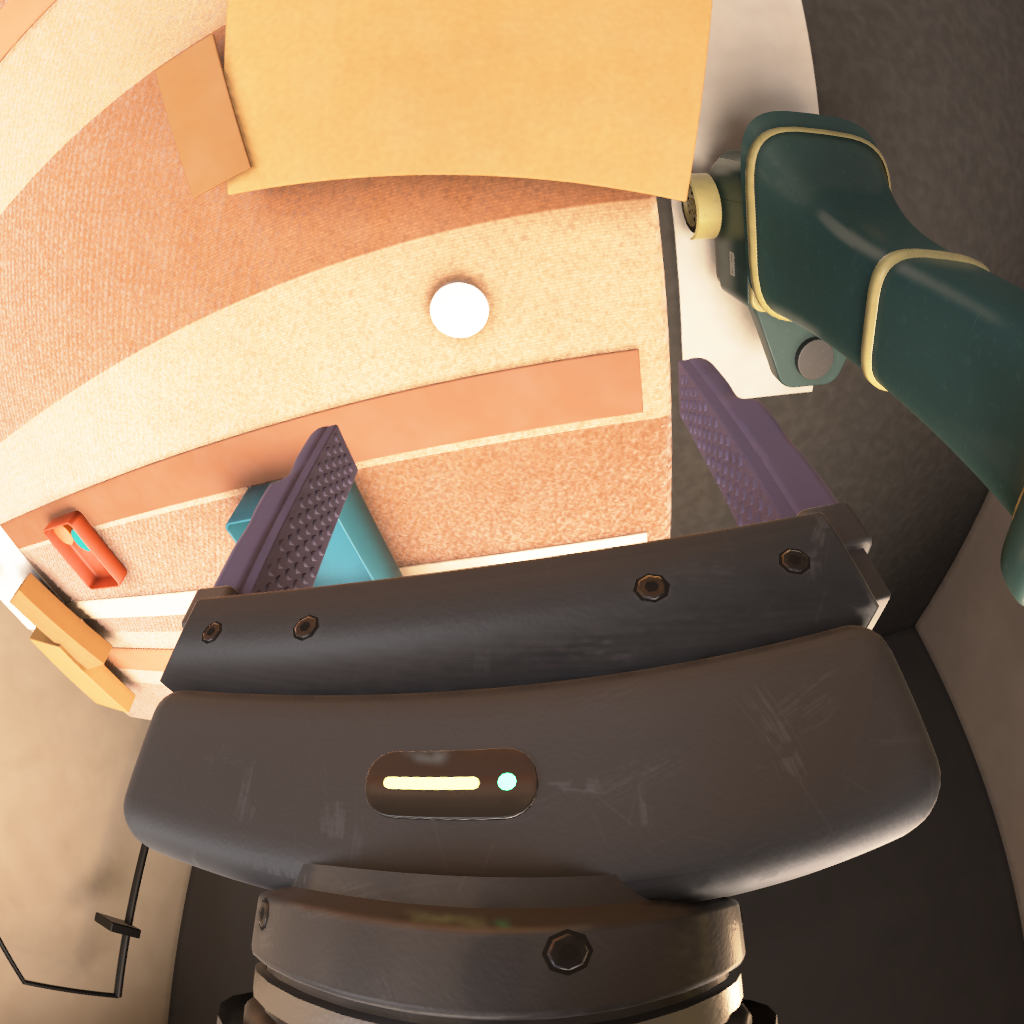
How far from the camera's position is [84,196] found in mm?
235

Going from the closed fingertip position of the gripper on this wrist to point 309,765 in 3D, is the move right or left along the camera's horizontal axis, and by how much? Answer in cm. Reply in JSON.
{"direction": "left", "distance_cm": 2.3}

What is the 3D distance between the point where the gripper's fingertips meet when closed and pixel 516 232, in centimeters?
22.9

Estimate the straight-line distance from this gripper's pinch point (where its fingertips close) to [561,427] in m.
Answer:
0.270

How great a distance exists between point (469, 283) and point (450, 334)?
0.140 feet

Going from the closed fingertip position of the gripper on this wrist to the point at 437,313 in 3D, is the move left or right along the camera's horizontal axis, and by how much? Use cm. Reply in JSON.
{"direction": "left", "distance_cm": 5.4}

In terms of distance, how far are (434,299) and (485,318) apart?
41 mm

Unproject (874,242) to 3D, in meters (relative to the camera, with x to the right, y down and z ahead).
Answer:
(0.516, -0.384, 0.466)

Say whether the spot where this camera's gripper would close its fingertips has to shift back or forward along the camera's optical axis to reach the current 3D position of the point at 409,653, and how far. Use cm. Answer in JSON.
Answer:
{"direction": "back", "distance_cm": 9.0}

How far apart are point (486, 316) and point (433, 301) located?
0.041 metres

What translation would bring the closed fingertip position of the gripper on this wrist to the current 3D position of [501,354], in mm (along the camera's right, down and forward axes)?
(-7, -95, 218)

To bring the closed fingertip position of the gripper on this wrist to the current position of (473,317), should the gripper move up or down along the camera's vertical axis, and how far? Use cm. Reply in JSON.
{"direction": "up", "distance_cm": 11.5}

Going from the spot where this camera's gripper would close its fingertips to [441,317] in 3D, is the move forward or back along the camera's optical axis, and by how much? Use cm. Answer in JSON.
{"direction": "forward", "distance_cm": 18.7}

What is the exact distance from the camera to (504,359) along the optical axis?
0.370 m

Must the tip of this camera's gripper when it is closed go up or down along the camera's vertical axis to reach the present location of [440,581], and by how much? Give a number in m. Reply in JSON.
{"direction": "down", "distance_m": 0.041}

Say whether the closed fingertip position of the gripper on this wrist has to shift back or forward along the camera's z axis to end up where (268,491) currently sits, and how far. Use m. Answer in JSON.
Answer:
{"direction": "back", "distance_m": 0.024}

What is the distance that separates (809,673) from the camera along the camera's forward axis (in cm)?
4.4

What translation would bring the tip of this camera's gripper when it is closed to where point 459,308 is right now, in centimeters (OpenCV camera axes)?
(-3.7, -12.0, 18.3)

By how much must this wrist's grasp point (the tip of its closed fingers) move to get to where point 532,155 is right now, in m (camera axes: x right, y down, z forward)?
(0.014, -0.180, 0.078)

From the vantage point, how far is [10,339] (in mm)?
306
